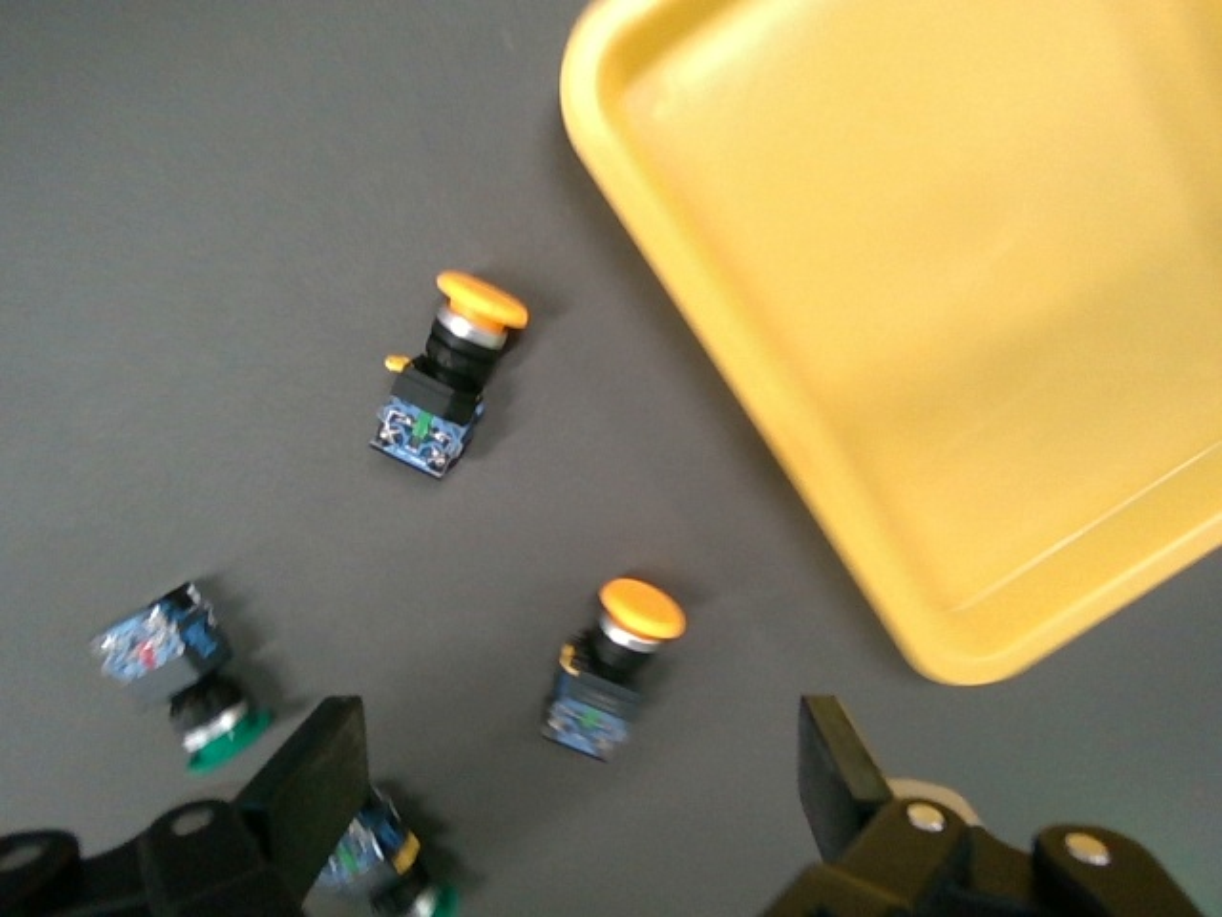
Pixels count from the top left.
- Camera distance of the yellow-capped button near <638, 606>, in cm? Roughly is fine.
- 33 cm.
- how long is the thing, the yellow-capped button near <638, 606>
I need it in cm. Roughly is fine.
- 4 cm.
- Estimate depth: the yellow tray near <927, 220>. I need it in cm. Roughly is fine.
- 31 cm.
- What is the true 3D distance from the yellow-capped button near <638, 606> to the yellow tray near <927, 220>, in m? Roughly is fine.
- 0.21 m.
